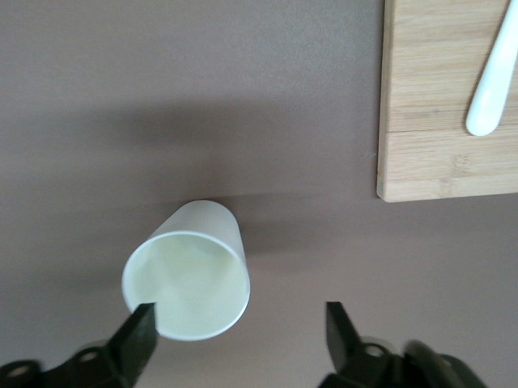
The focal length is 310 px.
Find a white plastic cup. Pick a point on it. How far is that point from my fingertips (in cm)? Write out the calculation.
Where the fingertips would meet: at (240, 309), depth ≈ 16.4 cm
White plastic cup: at (188, 268), depth ≈ 24.7 cm
Forward = object depth - fingertip depth = 24.7 - 16.4 = 8.3 cm
Right of the fingertips ≈ -4.7 cm
Down from the fingertips ≈ -0.2 cm
Total distance = √(forward² + right² + down²) = √(8.3² + (-4.7)² + (-0.2)²) = 9.5 cm
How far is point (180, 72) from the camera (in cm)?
22.0
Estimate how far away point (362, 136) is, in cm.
24.0
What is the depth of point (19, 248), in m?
0.257
